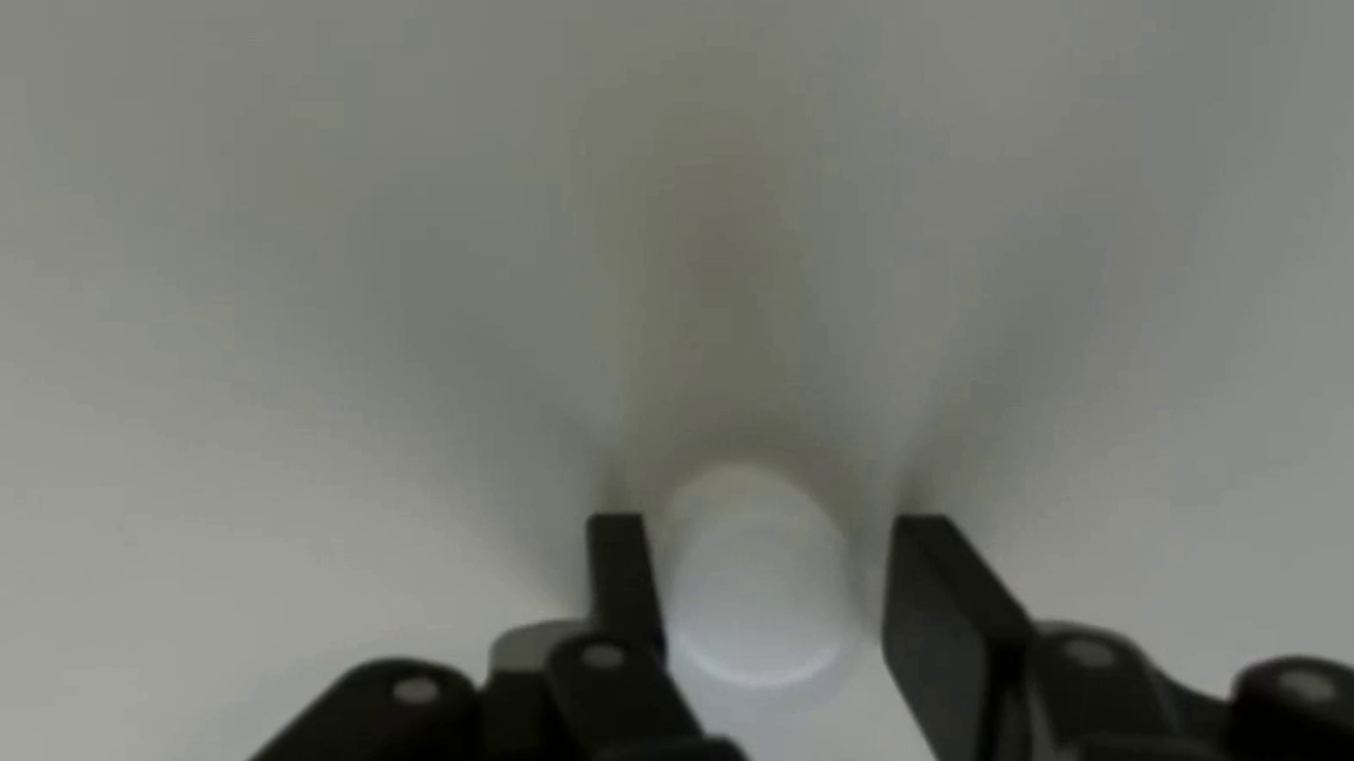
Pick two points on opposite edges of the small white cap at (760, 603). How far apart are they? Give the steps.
Actual span ≈ 3.4 cm
Edges: (713, 463), (793, 701)
Span in the image = √((793 - 713)² + (701 - 463)²) = 251 px
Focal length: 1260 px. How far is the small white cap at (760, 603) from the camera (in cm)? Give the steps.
Depth = focal length · actual span / span in the image = 1260 · 3.4 / 251 = 17.1 cm
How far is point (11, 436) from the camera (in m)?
0.170
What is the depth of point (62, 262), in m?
0.165
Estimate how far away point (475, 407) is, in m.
0.165
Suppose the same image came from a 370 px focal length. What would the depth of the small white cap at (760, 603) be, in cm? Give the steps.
Depth = focal length · actual span / span in the image = 370 · 3.4 / 251 = 5.0 cm
